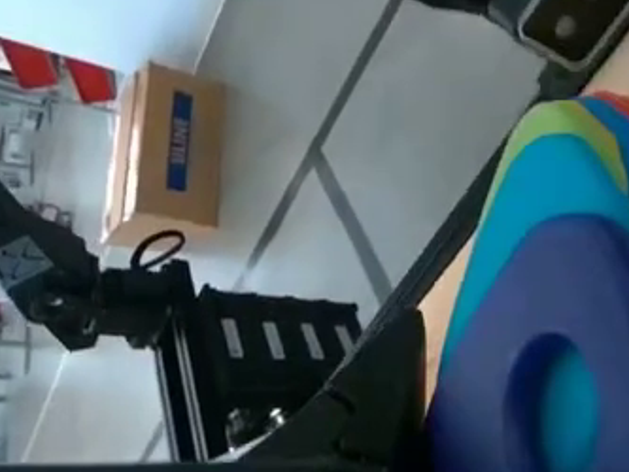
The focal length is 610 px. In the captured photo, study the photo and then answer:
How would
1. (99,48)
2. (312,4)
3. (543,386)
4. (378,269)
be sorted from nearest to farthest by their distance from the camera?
(543,386) < (378,269) < (312,4) < (99,48)

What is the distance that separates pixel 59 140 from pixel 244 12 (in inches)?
60.37

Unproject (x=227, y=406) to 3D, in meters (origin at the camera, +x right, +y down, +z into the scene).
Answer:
(-0.072, 0.148, 0.551)

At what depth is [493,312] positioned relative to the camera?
68 millimetres

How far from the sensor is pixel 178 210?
120.20 inches

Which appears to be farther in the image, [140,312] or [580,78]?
[140,312]

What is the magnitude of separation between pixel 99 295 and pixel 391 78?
1592mm

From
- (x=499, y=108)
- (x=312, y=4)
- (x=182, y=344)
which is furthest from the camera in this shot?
(x=312, y=4)

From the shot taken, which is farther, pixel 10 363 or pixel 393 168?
pixel 10 363

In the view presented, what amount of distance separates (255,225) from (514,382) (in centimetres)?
272.0

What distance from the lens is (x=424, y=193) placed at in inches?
70.36

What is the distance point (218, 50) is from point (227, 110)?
1.641ft

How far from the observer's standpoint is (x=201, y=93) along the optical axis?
337.4 cm

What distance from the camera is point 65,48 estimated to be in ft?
11.94

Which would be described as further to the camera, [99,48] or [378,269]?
[99,48]

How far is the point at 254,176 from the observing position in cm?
287.8

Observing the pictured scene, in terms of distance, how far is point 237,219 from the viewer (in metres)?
2.96

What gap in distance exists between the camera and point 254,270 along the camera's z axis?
2713 mm

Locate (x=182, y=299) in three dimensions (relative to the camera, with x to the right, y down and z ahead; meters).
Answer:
(-0.128, 0.063, 0.640)

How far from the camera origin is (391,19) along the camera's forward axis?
208.6 cm

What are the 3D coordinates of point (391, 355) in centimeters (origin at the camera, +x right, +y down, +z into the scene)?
(1.1, 1.6, 8.4)

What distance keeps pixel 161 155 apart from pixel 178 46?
953 mm

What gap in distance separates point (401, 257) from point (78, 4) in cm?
262.8
